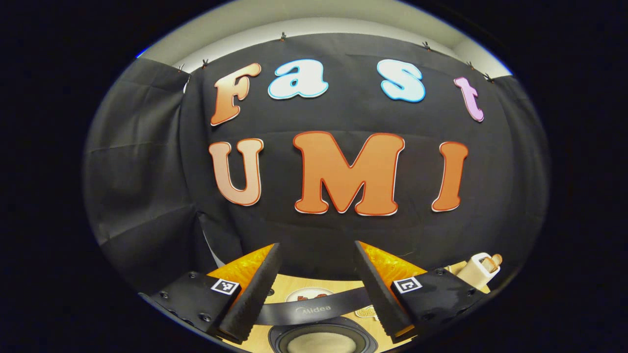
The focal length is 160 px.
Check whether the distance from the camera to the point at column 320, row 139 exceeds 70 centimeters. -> no
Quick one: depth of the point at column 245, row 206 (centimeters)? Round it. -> Its depth is about 65 centimeters.
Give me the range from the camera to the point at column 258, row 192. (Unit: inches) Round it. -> It's about 24 inches away.
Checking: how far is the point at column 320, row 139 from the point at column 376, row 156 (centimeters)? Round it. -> Roughly 19 centimeters in a straight line.
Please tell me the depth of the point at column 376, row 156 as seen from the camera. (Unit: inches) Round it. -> Depth: 18 inches.
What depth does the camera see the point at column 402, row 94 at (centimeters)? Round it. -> That's 41 centimeters.
